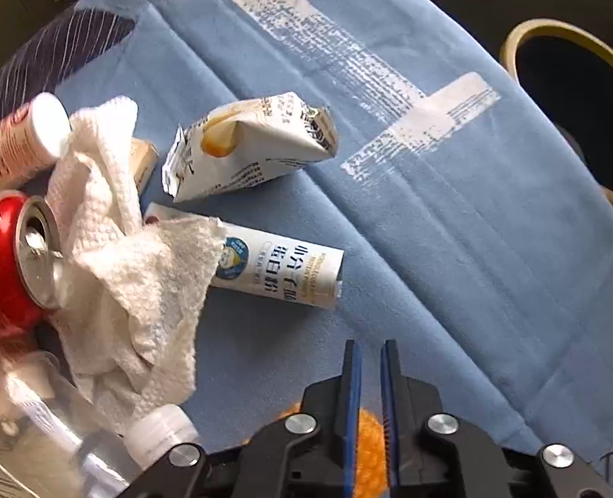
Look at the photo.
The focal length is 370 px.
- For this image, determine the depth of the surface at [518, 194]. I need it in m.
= 0.190
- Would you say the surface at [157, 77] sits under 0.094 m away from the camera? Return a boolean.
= False
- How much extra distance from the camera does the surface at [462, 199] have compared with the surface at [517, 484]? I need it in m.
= 0.136
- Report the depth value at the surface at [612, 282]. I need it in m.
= 0.175
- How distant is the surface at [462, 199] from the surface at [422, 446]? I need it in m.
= 0.153
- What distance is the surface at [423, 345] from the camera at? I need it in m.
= 0.172
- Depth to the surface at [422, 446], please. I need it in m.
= 0.068
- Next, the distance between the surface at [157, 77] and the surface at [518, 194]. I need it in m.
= 0.238
